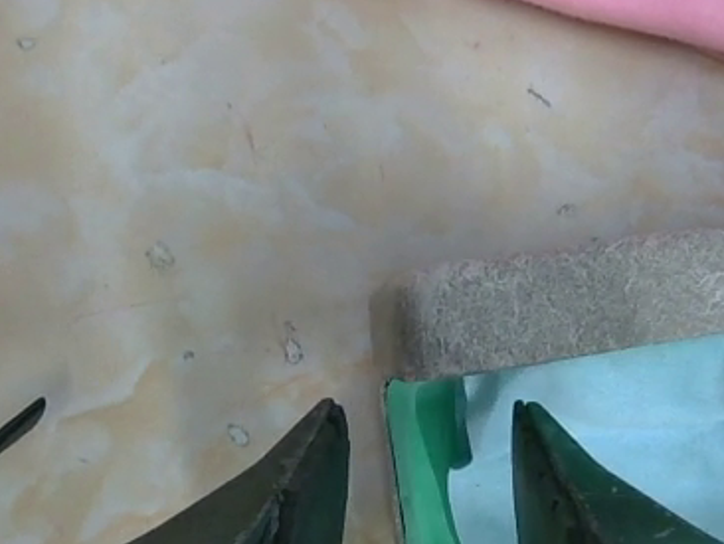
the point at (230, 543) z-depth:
82mm
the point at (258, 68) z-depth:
201mm
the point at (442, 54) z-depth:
204mm
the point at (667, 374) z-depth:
170mm
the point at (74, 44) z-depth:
200mm
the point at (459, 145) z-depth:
201mm
